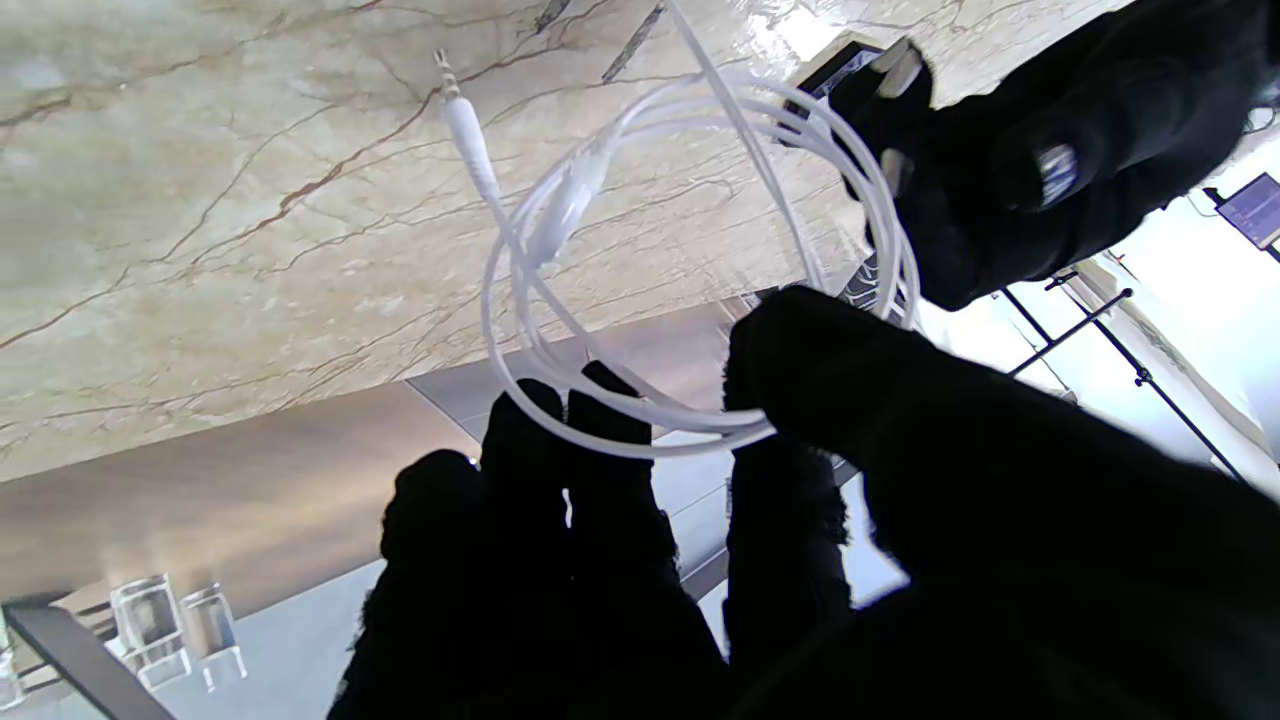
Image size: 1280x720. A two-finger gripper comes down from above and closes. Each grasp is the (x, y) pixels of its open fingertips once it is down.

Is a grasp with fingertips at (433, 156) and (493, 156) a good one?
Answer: Yes

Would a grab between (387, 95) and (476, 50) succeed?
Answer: No

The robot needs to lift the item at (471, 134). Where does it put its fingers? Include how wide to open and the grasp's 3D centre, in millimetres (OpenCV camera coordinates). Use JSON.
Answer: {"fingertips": [[428, 137], [495, 115]], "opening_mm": 34, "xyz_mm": [-85, -112, 261]}

